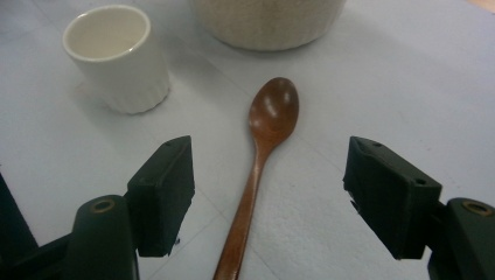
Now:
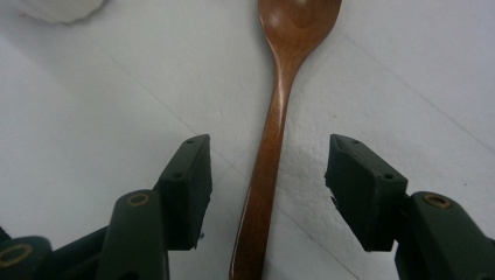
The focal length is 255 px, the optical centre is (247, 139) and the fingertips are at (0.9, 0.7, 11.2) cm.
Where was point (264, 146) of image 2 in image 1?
[244, 199]
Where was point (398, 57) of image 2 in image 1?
[334, 153]
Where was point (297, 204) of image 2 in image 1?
[264, 246]
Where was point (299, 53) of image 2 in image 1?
[271, 144]
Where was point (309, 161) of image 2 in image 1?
[275, 215]
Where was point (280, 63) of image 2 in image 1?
[258, 149]
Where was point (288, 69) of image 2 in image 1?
[263, 153]
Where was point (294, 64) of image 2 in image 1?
[267, 150]
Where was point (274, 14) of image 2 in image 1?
[257, 120]
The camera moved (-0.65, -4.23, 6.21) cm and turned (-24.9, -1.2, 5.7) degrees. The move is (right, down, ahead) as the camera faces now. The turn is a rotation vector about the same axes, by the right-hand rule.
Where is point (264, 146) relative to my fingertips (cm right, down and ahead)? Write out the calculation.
Match in image 1: (244, 199)
Lens distortion: small
With the camera's turn undone = (244, 199) rotated by (24.9, 1.2, -5.7) degrees = (250, 86)
Disparity in y = 86 - 146 = -60 px
Pixels from centre = 86 - 139 = -53 px
Depth = (focal length · move down - pixels from centre · move ahead) / disparity = (255 · (-4.23) - (-53) · 6.21) / (-60) = (-1078.65 - (-329.13)) / (-60) = -749.52 / (-60) = 12.5 cm
Right of the camera = (x - centre x) · depth / focal length = (264 - 247) · 12.5 / 255 = 0.8 cm
Down from the camera = (y - centre y) · depth / focal length = (146 - 139) · 12.5 / 255 = 0.3 cm
Offset = (right, down, depth) - fingertips = (0.8, 0.3, 12.5) - (0.9, 0.7, 11.2) = (-0.1, -0.4, 1.3) cm
Would the fingertips close on that exact spot? maybe
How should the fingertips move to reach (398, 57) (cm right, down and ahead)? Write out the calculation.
Match in image 1: (334, 153)
Lens distortion: small
With the camera's turn undone = (334, 153) rotated by (24.9, 1.2, -5.7) degrees = (343, 27)
Disparity in x = 343 - 398 = -55 px
Pixels from centre = 343 - 247 = 96 px
Depth = (focal length · move right - pixels from centre · move ahead) / disparity = (255 · (-0.65) - 96 · 6.21) / (-55) = (-165.75 - 596.16) / (-55) = -761.91 / (-55) = 13.9 cm
Right of the camera ≈ 8.4 cm
Down from the camera ≈ -4.5 cm
Offset = (right, down, depth) - fingertips = (8.4, -4.5, 13.9) - (0.9, 0.7, 11.2) = (7.5, -5.2, 2.7) cm
Would the fingertips close on that exact spot? no
